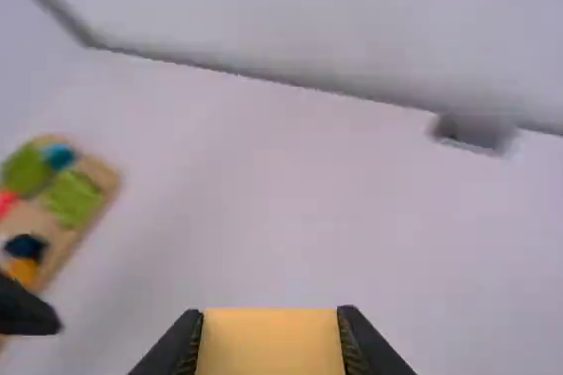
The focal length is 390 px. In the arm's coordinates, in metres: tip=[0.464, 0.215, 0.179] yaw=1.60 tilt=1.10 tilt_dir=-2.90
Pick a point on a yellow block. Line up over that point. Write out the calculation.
Yellow block: pixel (270, 351)
Where the gripper would land: (273, 329)
Error right in the image ≈ 0.003 m
Error up in the image ≈ -0.007 m
Image right, in the arm's axes = (cos(yaw), sin(yaw)) = (cos(1.60), sin(1.60)) = (-0.029, 1.000)
Image up, in the arm's axes = (-sin(yaw), cos(yaw)) = (-1.000, -0.029)
Move = error right × image right + error up × image up = 0.003 × (-0.029, 1.000) + (-0.007) × (-1.000, -0.029) = (0.007, 0.003) m
New position = tip + move = (0.464, 0.215) + (0.007, 0.003) = (0.471, 0.218) m
Length of the move = √(0.007² + 0.003²) = 0.008 m
Lined up already (within 0.02 m)? 0.008 < 0.02, so yes
